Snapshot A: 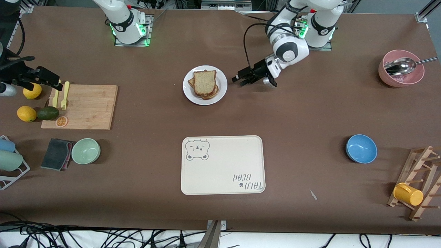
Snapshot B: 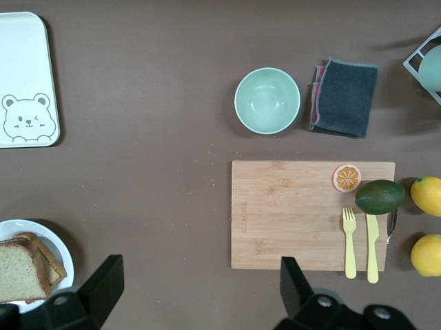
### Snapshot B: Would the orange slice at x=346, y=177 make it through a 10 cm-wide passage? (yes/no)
Yes

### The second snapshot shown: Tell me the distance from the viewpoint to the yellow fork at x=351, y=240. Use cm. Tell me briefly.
The depth of the yellow fork at x=351, y=240 is 56 cm.

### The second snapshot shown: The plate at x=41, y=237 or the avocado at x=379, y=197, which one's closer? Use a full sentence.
The avocado at x=379, y=197 and the plate at x=41, y=237 differ in depth, and the closer of them is the avocado.

